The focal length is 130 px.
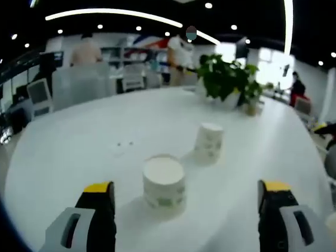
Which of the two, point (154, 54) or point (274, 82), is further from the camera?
point (154, 54)

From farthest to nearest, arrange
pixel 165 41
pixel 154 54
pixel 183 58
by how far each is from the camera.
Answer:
pixel 165 41 > pixel 154 54 > pixel 183 58

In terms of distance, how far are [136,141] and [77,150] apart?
176mm

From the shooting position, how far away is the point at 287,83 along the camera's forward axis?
2728 millimetres

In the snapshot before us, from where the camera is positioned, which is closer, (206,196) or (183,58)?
(206,196)

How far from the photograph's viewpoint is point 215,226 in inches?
5.30

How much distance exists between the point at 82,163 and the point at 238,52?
2.398 metres

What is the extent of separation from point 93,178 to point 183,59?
1.476m

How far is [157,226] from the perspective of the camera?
14.2 cm

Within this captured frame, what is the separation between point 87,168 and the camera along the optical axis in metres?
0.233

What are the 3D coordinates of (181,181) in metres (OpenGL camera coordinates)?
(0.014, -0.064, -0.137)

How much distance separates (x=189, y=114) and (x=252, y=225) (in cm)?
47.1

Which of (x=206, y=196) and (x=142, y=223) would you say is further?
(x=206, y=196)

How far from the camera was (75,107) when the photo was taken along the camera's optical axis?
24.50 inches

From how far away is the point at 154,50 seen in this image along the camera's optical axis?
443.9cm

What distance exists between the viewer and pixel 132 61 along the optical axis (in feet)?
14.633

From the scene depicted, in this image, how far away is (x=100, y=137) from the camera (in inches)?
13.78

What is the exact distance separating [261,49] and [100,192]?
18.509ft

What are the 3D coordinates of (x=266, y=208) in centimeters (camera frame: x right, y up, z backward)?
(6.4, -5.5, -5.2)

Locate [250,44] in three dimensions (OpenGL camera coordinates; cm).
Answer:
(313.8, 331.4, -349.0)

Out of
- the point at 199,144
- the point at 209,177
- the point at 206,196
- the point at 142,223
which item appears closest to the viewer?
the point at 142,223

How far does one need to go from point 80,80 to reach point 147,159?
77.7 cm

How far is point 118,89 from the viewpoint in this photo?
2.467 meters
